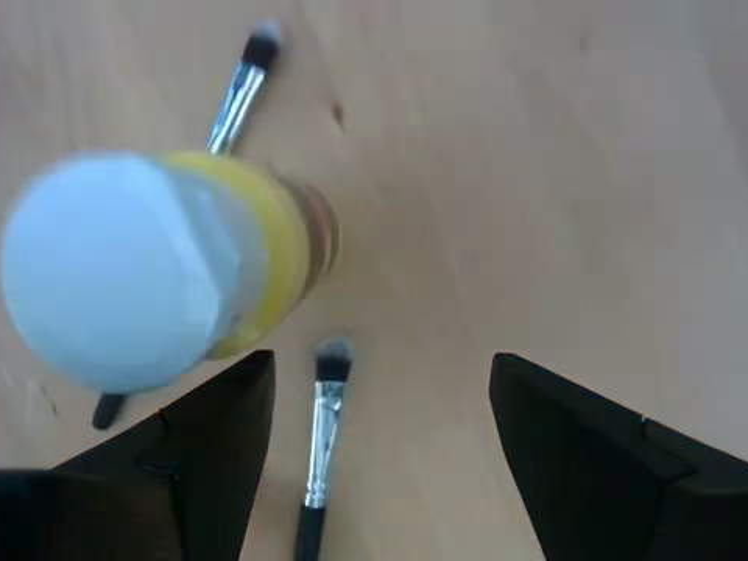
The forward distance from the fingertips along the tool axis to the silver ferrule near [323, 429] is 0.04 m.
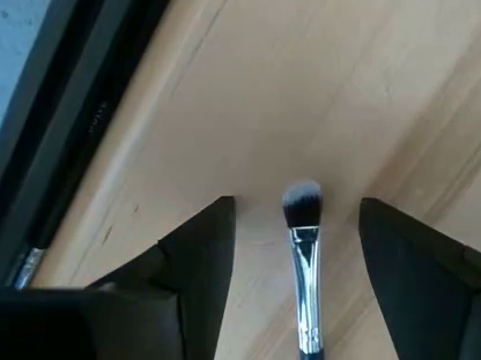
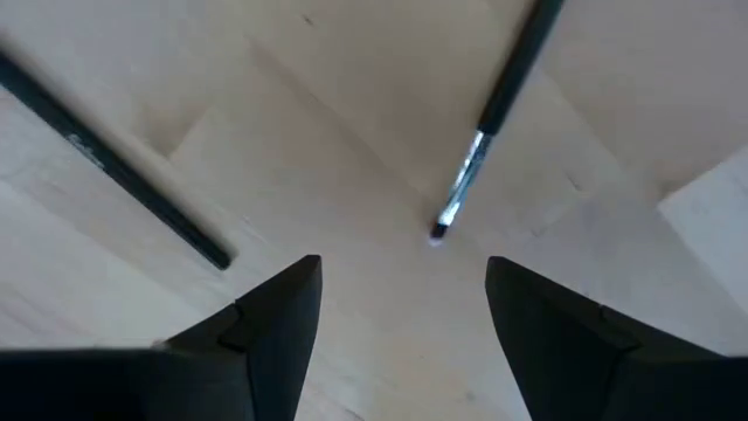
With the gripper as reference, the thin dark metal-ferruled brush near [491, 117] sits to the right.
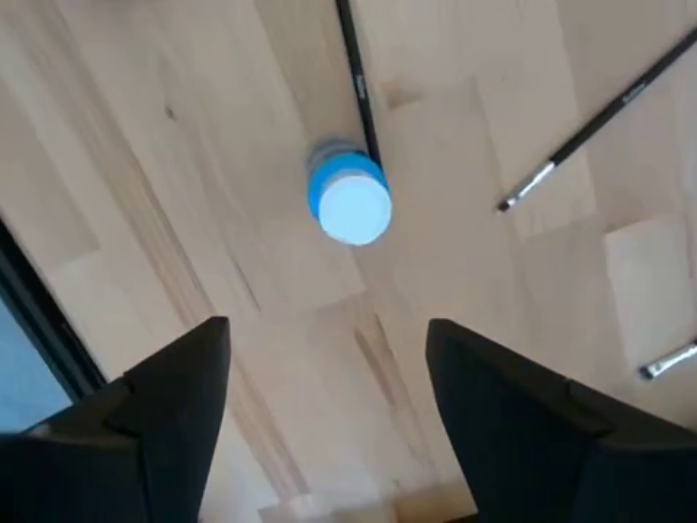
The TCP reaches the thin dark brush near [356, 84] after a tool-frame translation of 0.02 m to the right, 0.05 m up and 0.17 m forward.
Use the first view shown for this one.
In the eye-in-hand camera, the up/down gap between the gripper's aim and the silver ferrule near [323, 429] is 0.04 m down.
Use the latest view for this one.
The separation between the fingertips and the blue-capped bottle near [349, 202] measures 0.08 m.
